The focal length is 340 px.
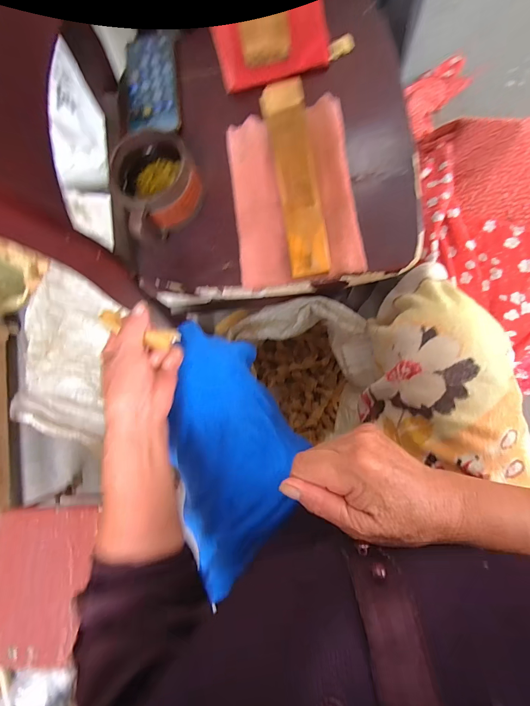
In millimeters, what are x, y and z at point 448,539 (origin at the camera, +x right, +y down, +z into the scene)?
(122, 124, 227)

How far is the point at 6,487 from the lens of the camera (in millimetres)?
877

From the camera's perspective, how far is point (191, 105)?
1.603 feet

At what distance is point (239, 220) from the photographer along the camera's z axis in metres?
0.45

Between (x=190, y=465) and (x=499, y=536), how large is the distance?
0.30m

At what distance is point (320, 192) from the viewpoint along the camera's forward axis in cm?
42.8

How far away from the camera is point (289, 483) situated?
0.24 meters

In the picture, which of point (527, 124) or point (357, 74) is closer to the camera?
point (357, 74)

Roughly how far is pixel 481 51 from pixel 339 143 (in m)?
0.89

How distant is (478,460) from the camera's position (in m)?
0.35

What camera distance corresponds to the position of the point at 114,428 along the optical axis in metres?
0.31

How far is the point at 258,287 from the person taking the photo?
1.446ft

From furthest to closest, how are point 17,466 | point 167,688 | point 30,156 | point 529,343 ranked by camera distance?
point 17,466 → point 529,343 → point 30,156 → point 167,688

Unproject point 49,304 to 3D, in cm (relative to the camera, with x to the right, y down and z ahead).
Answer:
(-56.0, -12.7, 88.8)

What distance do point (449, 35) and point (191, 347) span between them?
1232 millimetres

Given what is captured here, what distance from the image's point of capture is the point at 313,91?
0.46 metres

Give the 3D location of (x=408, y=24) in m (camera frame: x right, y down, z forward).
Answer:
(0.283, -0.649, 0.673)

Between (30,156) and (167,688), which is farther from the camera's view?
(30,156)

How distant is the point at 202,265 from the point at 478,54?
1.09m

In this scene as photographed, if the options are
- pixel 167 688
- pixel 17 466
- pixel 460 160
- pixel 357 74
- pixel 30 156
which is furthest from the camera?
pixel 17 466

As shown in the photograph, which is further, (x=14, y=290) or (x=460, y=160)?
(x=14, y=290)

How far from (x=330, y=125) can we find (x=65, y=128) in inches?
27.22

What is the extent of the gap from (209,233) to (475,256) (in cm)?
47.7
